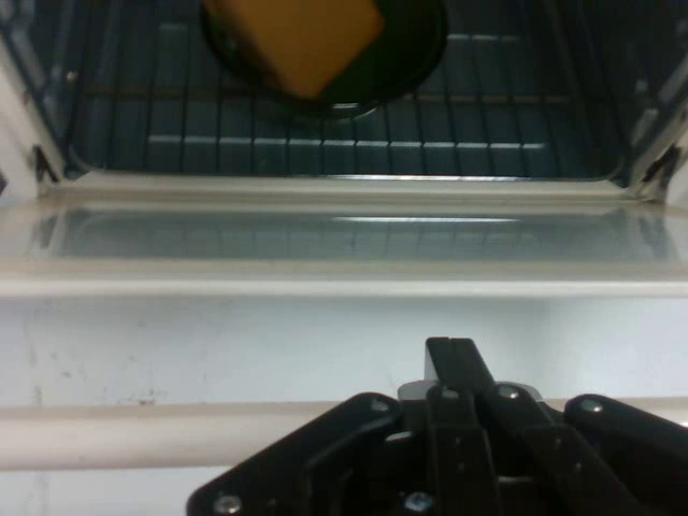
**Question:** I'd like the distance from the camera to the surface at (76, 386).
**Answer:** about 381 mm

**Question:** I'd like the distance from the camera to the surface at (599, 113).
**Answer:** about 485 mm

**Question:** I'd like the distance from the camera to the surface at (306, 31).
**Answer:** about 414 mm

